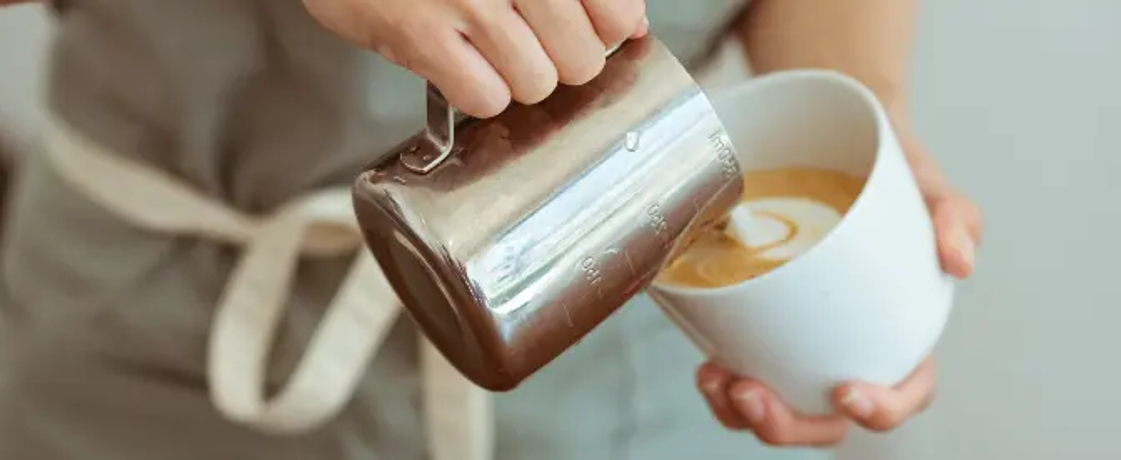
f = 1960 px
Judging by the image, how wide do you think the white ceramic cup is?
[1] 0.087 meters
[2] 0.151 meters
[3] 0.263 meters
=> [1]
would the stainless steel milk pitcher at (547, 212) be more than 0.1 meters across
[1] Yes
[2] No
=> [2]
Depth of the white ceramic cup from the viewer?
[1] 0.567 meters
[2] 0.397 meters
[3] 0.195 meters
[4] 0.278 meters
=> [1]
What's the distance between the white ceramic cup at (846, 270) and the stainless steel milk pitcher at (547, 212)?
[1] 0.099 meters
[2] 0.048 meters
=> [1]
